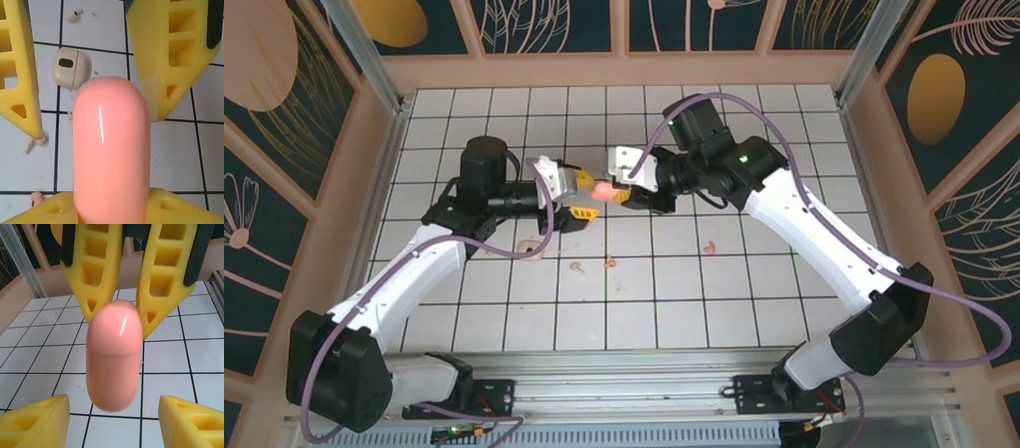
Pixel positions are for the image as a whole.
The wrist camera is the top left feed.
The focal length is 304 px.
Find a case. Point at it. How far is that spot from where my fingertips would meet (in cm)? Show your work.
Where the fingertips would meet: pixel (110, 209), depth ~ 9.3 cm
Case: pixel (111, 163), depth ~ 7.4 cm
Ahead = object depth - fingertip depth = 7.4 - 9.3 = -1.9 cm
Right of the fingertips ~ 0.0 cm
Down from the fingertips ~ -1.8 cm
Distance = sqrt(ahead**2 + right**2 + down**2) = sqrt((-1.9)**2 + 0.0**2 + (-1.8)**2) = 2.6 cm
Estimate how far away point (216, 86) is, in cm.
47.6
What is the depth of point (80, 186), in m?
0.08
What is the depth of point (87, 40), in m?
0.44
